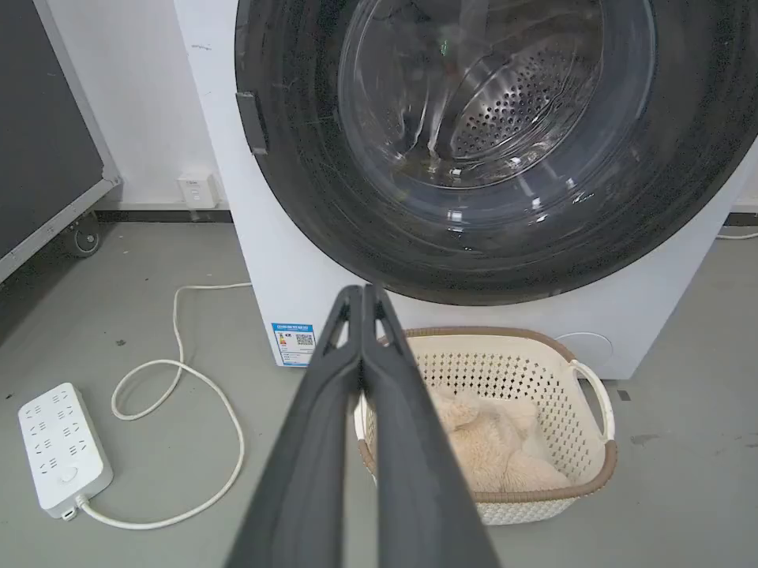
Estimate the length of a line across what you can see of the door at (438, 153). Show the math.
Actual size: about 48.2 cm
Edge pixels: (252, 153), (745, 153)
Size in the image = 745 - 252 = 493 px
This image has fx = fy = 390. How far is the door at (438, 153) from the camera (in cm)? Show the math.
Distance = focal length * actual size / size in the image = 390 * 48.2 / 493 = 38.1 cm
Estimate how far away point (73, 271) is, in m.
1.041
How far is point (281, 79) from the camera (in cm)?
37.7
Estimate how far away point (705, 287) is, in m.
0.848
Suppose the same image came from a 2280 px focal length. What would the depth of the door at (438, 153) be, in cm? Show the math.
Distance = focal length * actual size / size in the image = 2280 * 48.2 / 493 = 222.9 cm
